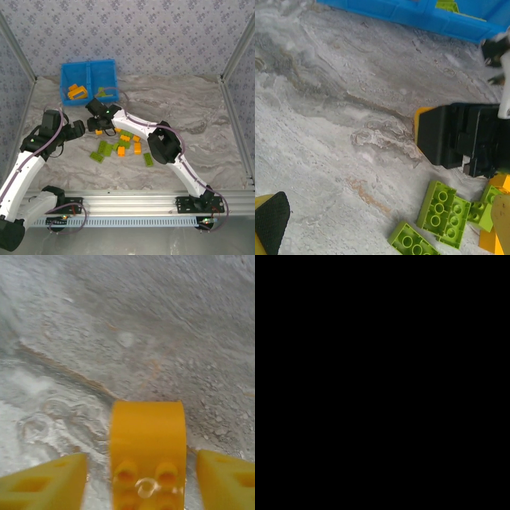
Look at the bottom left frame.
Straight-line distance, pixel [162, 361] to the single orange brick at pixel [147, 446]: 6.2 centimetres.
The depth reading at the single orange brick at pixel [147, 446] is 8.5 centimetres.
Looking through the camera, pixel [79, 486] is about 8.2 centimetres away.
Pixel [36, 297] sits 16.0 centimetres from the camera.
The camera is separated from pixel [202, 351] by 12.3 centimetres.
